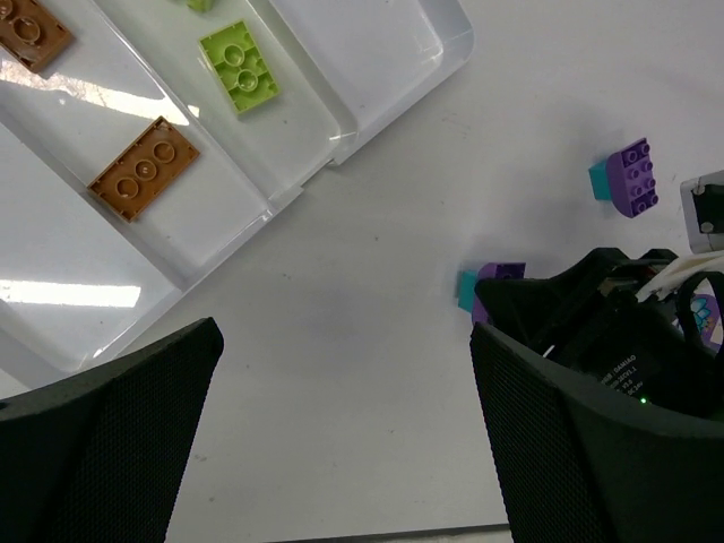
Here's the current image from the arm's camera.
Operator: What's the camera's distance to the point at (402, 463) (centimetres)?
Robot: 41.4 centimetres
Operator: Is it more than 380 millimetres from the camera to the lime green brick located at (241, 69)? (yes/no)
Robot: no
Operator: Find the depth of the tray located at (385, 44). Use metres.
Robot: 0.321 metres
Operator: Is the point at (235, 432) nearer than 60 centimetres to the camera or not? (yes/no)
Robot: yes
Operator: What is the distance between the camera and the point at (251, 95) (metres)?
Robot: 0.281 metres
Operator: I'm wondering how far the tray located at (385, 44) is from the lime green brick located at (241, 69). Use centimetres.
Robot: 11.0 centimetres
